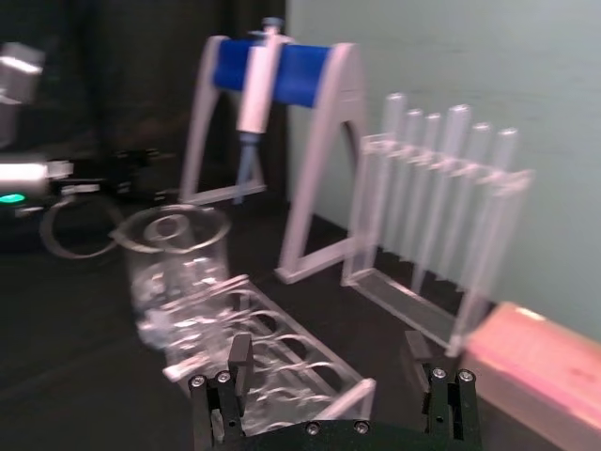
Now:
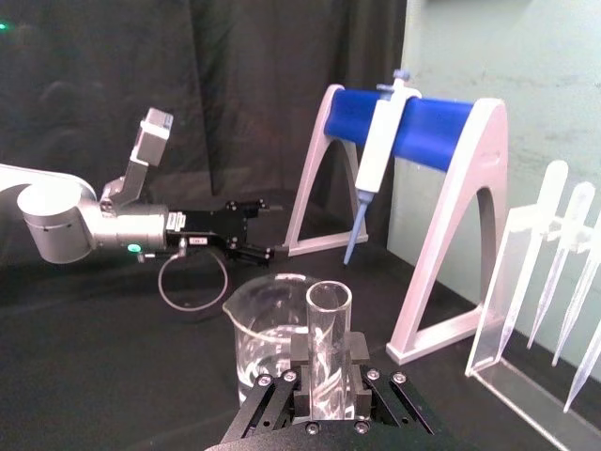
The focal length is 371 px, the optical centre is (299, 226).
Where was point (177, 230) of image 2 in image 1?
[63, 177]
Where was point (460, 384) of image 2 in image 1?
[338, 293]
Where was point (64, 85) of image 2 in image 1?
out of view
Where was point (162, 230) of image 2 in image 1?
[45, 177]
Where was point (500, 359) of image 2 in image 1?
[373, 269]
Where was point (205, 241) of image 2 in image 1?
[94, 188]
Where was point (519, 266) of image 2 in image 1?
[375, 185]
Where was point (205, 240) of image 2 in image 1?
[94, 187]
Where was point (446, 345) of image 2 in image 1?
[328, 265]
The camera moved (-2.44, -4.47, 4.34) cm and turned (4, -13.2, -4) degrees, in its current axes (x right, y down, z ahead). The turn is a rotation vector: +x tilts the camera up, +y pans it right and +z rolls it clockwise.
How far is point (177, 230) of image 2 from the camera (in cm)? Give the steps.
In image 1: (63, 177)
Lens distortion: small
Corrected for the turn = (63, 177) rotated by (-4, 13.2, 4) degrees = (173, 195)
Parallax in y = 195 - 230 = -35 px
Pixels from centre = 195 - 226 = -31 px
Depth = (focal length × move down - pixels from centre × move ahead) / parallax = (371 × (-4.47) - (-31) × 4.34) / (-35) = (-1658.37 - (-134.54)) / (-35) = -1523.83 / (-35) = 43.5 cm
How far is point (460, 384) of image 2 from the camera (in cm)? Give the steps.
In image 1: (338, 293)
Lens distortion: small
Corrected for the turn = (338, 293) rotated by (-4, 13.2, 4) degrees = (423, 330)
Parallax in y = 330 - 384 = -54 px
Pixels from centre = 330 - 226 = 104 px
Depth = (focal length × move down - pixels from centre × move ahead) / parallax = (371 × (-4.47) - 104 × 4.34) / (-54) = (-1658.37 - 451.36) / (-54) = -2109.73 / (-54) = 39.1 cm
